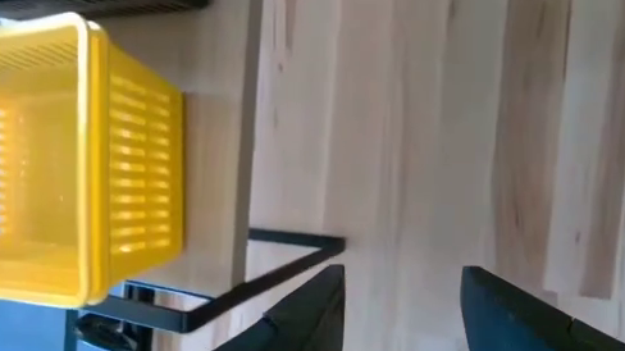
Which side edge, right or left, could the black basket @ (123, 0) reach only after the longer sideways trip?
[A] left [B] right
B
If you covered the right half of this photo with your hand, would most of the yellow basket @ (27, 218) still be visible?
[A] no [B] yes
B
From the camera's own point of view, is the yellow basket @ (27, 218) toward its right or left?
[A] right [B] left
B
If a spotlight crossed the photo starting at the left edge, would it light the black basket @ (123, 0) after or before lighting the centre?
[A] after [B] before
B
